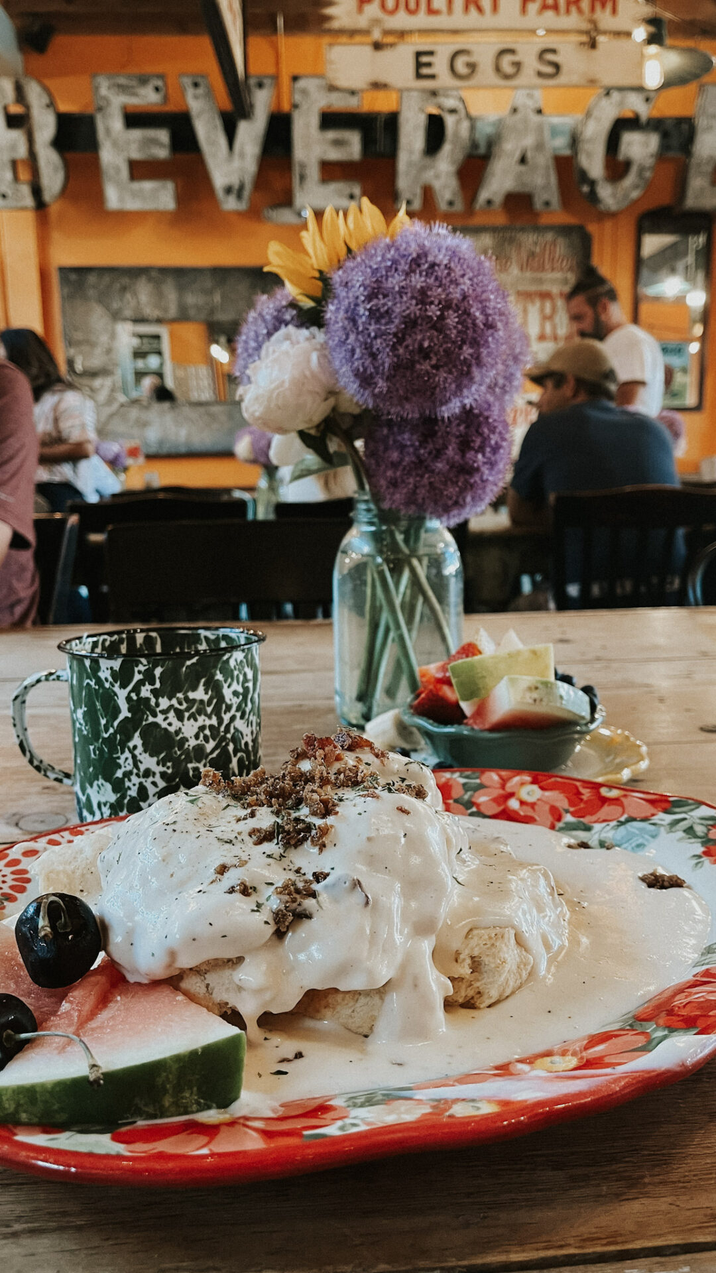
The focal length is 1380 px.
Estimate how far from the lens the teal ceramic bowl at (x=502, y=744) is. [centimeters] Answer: 82.2 cm
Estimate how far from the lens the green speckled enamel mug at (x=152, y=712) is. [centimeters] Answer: 72.4 cm
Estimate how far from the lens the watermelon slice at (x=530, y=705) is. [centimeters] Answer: 82.1 cm
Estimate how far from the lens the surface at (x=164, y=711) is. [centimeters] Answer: 72.4 cm
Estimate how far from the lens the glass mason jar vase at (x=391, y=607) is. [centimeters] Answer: 97.2 cm
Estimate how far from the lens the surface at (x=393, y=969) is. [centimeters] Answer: 55.1 cm
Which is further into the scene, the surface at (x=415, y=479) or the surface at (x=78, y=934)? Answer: The surface at (x=415, y=479)
